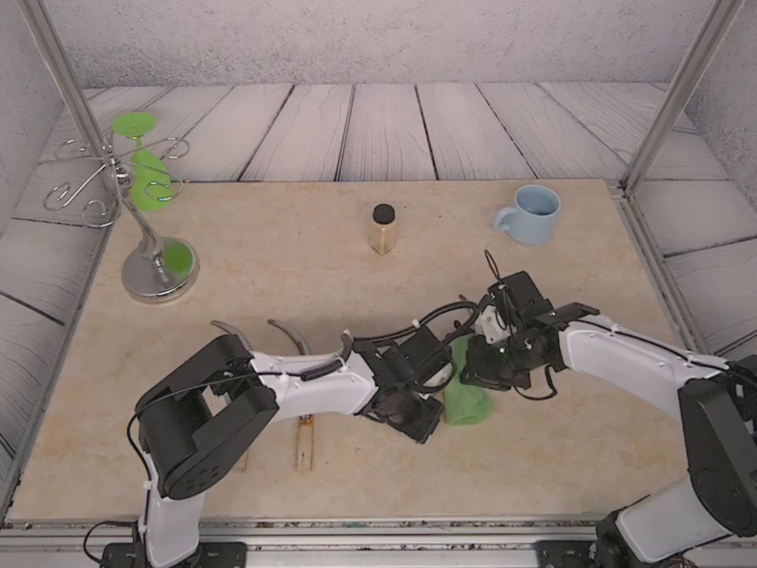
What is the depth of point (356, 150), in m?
1.206
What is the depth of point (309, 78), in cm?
107.2
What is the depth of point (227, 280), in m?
1.076
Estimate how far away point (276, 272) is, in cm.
108.7
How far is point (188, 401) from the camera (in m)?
0.510
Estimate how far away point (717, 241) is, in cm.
99.8
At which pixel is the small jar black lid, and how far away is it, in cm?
(382, 222), 105.4 cm
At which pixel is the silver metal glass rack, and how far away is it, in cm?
(160, 271), 107.6 cm
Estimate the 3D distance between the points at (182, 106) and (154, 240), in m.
0.299
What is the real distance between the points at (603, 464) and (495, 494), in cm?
18.0
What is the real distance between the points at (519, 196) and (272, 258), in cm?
52.2
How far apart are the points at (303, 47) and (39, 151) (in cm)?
51.6
